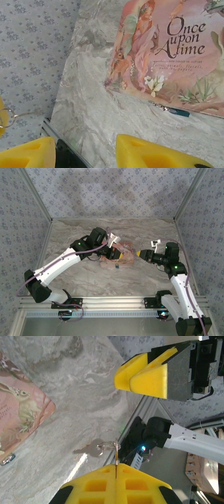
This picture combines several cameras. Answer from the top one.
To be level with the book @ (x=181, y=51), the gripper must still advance 168 millimetres.
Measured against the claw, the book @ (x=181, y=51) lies right.
